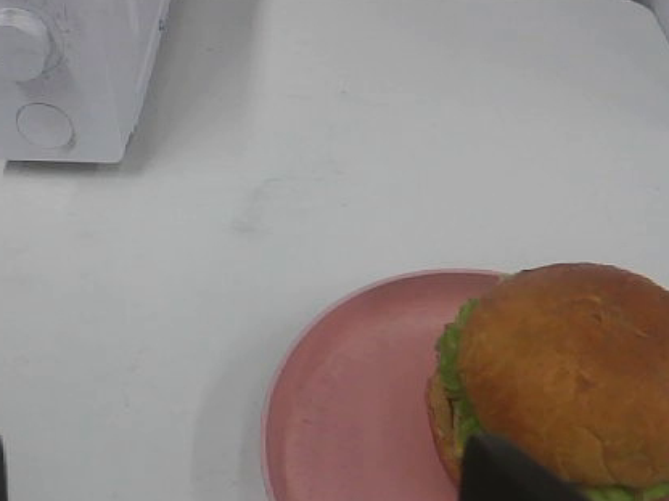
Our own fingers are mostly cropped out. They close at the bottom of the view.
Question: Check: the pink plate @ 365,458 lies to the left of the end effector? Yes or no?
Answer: no

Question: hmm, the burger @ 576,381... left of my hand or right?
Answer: Right for the burger @ 576,381.

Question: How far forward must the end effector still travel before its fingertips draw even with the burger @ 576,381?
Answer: 16.8 centimeters.

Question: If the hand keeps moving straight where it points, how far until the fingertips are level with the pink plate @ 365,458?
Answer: Roughly 22.7 centimeters ahead of the tips.

